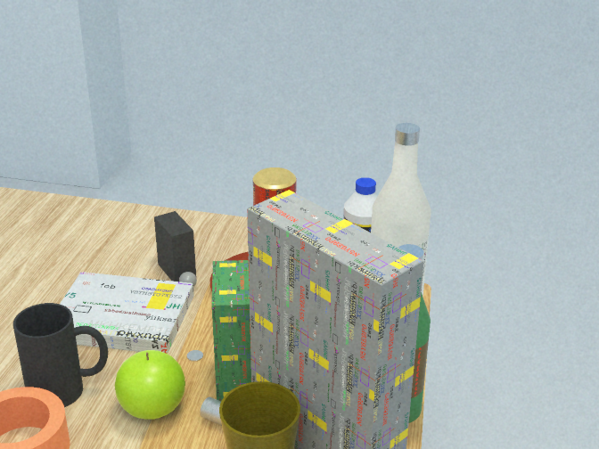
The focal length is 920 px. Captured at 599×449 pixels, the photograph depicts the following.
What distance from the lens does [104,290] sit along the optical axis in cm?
131.0

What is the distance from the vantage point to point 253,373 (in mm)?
1057

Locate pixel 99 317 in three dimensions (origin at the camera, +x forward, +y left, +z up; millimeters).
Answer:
(1256, 272, -127)

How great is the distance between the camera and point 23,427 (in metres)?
1.11

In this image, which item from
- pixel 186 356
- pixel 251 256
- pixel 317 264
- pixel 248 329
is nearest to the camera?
pixel 317 264

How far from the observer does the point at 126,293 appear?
130.4cm

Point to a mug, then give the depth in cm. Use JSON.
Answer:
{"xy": [54, 350], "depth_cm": 109.2}

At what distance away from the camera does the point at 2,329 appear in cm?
127.1

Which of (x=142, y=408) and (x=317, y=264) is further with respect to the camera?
(x=142, y=408)

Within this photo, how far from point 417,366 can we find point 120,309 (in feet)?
1.43

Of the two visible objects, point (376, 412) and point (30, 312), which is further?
point (30, 312)

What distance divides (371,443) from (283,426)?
0.13 metres

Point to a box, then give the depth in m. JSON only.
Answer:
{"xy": [332, 322], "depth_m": 0.907}

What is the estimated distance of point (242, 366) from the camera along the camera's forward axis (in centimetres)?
110.7

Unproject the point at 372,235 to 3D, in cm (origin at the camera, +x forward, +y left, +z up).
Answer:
(90.2, -7.1, -1.1)

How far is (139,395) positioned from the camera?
1.08m

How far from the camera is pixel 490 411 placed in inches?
85.08

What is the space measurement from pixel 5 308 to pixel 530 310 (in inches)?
62.57

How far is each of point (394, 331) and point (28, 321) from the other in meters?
0.49
